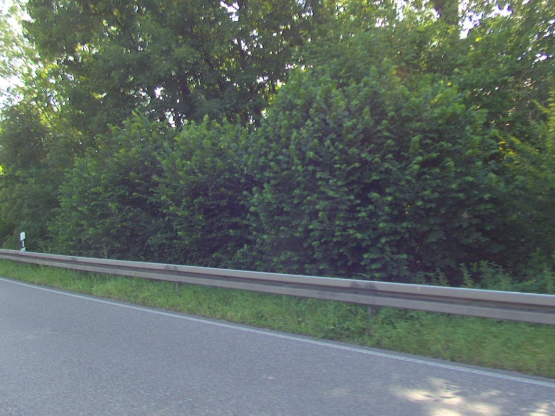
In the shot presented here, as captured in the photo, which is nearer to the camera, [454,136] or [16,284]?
[454,136]

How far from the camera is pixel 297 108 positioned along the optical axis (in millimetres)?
9740

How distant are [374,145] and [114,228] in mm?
7435

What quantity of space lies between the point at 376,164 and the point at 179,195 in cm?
480

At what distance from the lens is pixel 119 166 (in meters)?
13.3

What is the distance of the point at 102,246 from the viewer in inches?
489

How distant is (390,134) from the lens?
26.6 feet

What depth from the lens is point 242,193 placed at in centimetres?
1083

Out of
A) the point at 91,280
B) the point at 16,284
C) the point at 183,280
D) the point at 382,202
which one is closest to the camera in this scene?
the point at 382,202

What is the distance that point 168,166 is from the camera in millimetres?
11872

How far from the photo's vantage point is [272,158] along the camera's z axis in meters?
9.29

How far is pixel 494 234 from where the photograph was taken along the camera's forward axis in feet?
29.4

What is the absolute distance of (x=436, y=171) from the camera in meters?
8.20

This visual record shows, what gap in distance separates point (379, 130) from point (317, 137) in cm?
122

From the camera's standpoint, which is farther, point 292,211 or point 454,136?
point 292,211

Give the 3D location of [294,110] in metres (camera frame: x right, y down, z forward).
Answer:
(0.31, -1.89, 9.61)

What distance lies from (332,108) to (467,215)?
290 cm

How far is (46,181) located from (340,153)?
1421cm

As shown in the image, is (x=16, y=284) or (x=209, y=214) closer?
(x=209, y=214)

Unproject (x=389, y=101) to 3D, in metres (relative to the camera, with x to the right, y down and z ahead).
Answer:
(1.88, -1.76, 8.38)

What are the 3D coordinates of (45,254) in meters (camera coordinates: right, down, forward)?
(-7.59, 1.48, 15.16)

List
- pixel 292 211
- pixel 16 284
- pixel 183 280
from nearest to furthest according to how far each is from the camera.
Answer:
pixel 183 280
pixel 292 211
pixel 16 284

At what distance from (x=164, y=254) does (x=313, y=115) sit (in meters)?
5.71
